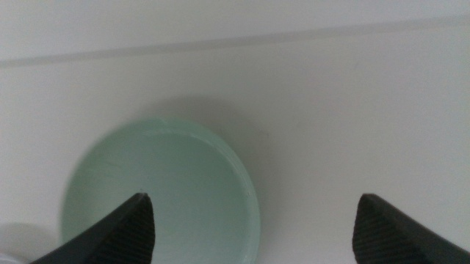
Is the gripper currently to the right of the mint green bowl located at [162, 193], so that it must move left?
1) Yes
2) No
1) Yes
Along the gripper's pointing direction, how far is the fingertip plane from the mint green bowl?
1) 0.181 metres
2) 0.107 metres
1) 0.181 metres
